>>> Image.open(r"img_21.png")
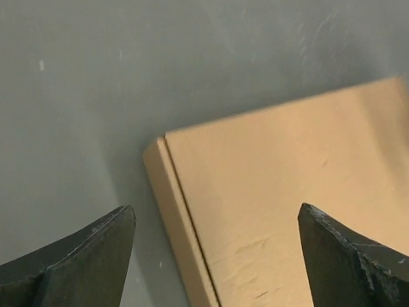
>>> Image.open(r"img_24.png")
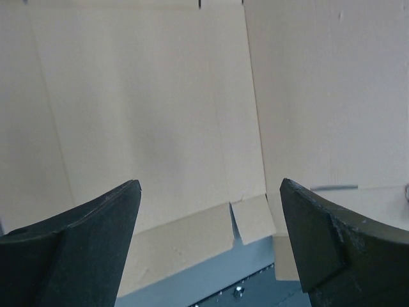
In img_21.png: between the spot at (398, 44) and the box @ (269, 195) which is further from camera I'd go with the spot at (398, 44).
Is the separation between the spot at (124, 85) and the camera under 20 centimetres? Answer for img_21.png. no
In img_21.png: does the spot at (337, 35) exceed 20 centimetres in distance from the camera yes
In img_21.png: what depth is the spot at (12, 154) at Estimated at 25.3 centimetres.
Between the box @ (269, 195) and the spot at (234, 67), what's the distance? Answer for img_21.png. Somewhere around 14.9 centimetres.
